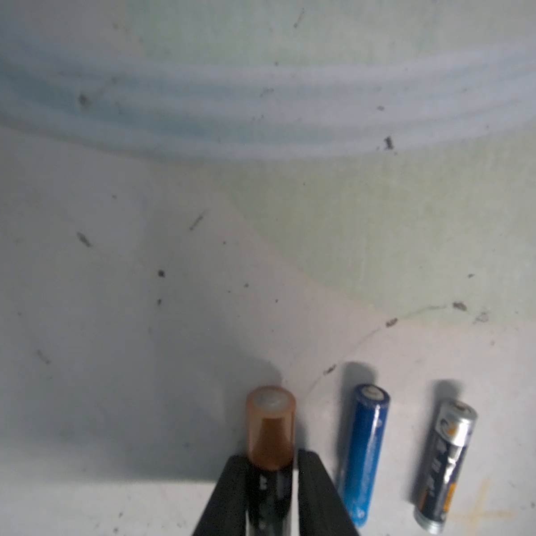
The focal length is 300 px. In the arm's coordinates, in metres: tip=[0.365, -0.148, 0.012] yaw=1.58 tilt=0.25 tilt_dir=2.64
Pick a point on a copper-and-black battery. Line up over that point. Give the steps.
Copper-and-black battery: pixel (270, 431)
Where the gripper would land: (274, 452)
Offset right in the picture ~ -0.003 m
Offset up in the picture ~ 0.015 m
Picture right, in the arm's axes = (cos(yaw), sin(yaw)) = (cos(1.58), sin(1.58)) = (-0.009, 1.000)
Picture up, in the arm's axes = (-sin(yaw), cos(yaw)) = (-1.000, -0.009)
Move = offset right * picture right + offset up * picture up = -0.003 * (-0.009, 1.000) + 0.015 * (-1.000, -0.009) = (-0.015, -0.003) m
Goal = tip + move = (0.365, -0.148) + (-0.015, -0.003) = (0.350, -0.151) m
Length of the move = sqrt((-0.015)**2 + (-0.003)**2) = 0.015 m
Already lined up (within 0.02 m)? 0.015 < 0.02, so yes
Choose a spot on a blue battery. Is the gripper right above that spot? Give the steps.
Blue battery: pixel (363, 454)
Where the gripper would land: (274, 452)
Offset right in the picture ~ 0.025 m
Offset up in the picture ~ 0.005 m
Picture right, in the arm's axes = (cos(yaw), sin(yaw)) = (cos(1.58), sin(1.58)) = (-0.009, 1.000)
Picture up, in the arm's axes = (-sin(yaw), cos(yaw)) = (-1.000, -0.009)
Move = offset right * picture right + offset up * picture up = 0.025 * (-0.009, 1.000) + 0.005 * (-1.000, -0.009) = (-0.005, 0.025) m
Goal = tip + move = (0.365, -0.148) + (-0.005, 0.025) = (0.360, -0.123) m
Length of the move = sqrt((-0.005)**2 + 0.025**2) = 0.025 m
Lined up (within 0.02 m)? 0.025 >= 0.02, so no
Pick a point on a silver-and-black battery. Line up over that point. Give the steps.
Silver-and-black battery: pixel (445, 463)
Where the gripper would land: (274, 452)
Offset right in the picture ~ 0.053 m
Offset up in the picture ~ -0.002 m
Picture right, in the arm's axes = (cos(yaw), sin(yaw)) = (cos(1.58), sin(1.58)) = (-0.009, 1.000)
Picture up, in the arm's axes = (-sin(yaw), cos(yaw)) = (-1.000, -0.009)
Move = offset right * picture right + offset up * picture up = 0.053 * (-0.009, 1.000) + (-0.002) * (-1.000, -0.009) = (0.002, 0.053) m
Goal = tip + move = (0.365, -0.148) + (0.002, 0.053) = (0.367, -0.095) m
Length of the move = sqrt(0.002**2 + 0.053**2) = 0.053 m
Already lined up (within 0.02 m)? 0.053 >= 0.02, so no
